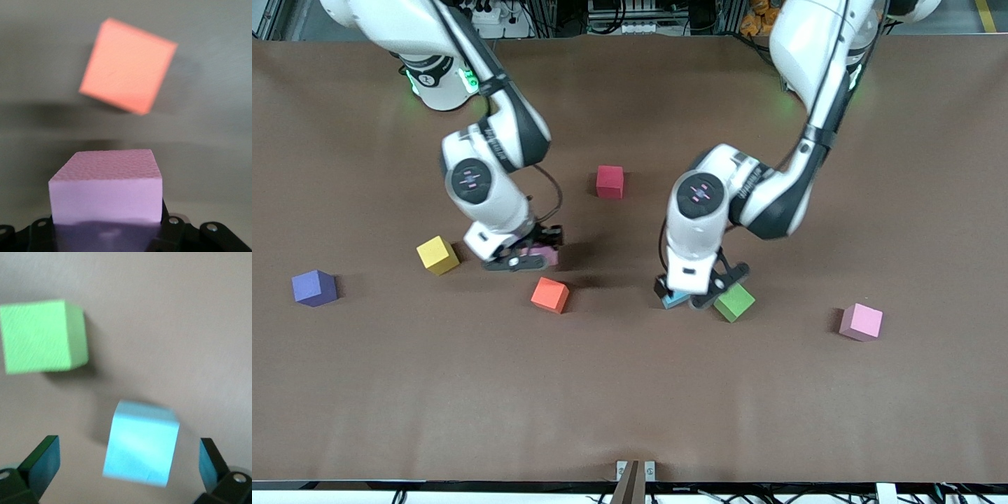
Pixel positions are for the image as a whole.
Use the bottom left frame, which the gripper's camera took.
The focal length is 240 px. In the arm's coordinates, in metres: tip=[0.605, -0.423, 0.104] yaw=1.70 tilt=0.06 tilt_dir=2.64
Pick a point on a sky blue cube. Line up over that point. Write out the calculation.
Sky blue cube: pixel (141, 442)
Spot straight below the gripper: (131, 426)
Gap right in the picture ~ 0.009 m
Gap up in the picture ~ -0.016 m
Picture right, in the arm's axes = (cos(yaw), sin(yaw)) = (cos(1.70), sin(1.70)) = (-0.129, 0.992)
Picture up, in the arm's axes = (-sin(yaw), cos(yaw)) = (-0.992, -0.129)
Move = gap right * picture right + gap up * picture up = 0.009 * (-0.129, 0.992) + (-0.016) * (-0.992, -0.129) = (0.015, 0.011) m
Goal = tip + move = (0.605, -0.423) + (0.015, 0.011) = (0.620, -0.412) m
Length of the move = sqrt(0.015**2 + 0.011**2) = 0.019 m
Lined up before the move (within 0.02 m)? 0.019 < 0.02, so yes
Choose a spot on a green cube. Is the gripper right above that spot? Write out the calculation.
Green cube: pixel (41, 337)
Spot straight below the gripper: (131, 426)
Gap right in the picture ~ -0.077 m
Gap up in the picture ~ 0.082 m
Picture right, in the arm's axes = (cos(yaw), sin(yaw)) = (cos(1.70), sin(1.70)) = (-0.129, 0.992)
Picture up, in the arm's axes = (-sin(yaw), cos(yaw)) = (-0.992, -0.129)
Move = gap right * picture right + gap up * picture up = -0.077 * (-0.129, 0.992) + 0.082 * (-0.992, -0.129) = (-0.071, -0.087) m
Goal = tip + move = (0.605, -0.423) + (-0.071, -0.087) = (0.534, -0.510) m
Length of the move = sqrt((-0.071)**2 + (-0.087)**2) = 0.112 m
Lined up (within 0.02 m)? 0.112 >= 0.02, so no
